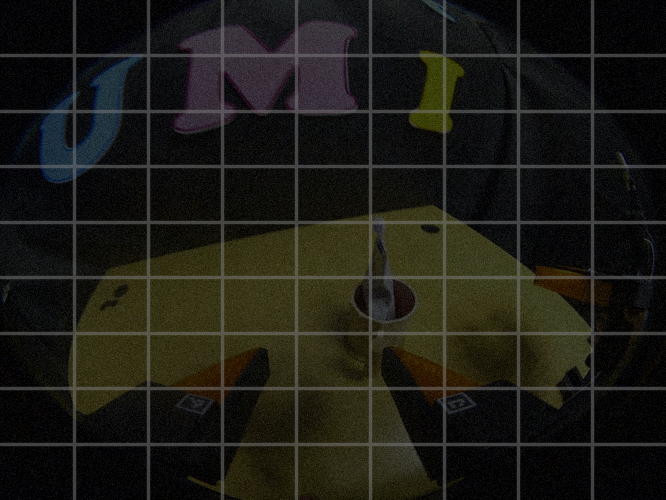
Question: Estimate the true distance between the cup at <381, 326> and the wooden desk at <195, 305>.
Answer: 32.4 cm.

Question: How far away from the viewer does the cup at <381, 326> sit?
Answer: 18.7 cm.

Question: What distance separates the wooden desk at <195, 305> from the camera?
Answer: 32.9 cm.

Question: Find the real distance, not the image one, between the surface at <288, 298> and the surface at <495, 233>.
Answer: 73.8 cm.

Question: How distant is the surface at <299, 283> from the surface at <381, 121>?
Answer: 41.8 cm.

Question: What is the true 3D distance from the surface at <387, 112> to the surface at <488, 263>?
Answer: 43.5 cm.

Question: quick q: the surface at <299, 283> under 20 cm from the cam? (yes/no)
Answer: No.

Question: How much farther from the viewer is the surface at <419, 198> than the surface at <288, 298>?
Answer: 24.9 cm.

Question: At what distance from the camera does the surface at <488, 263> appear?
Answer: 40.8 cm.

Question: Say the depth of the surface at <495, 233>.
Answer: 64.1 cm.

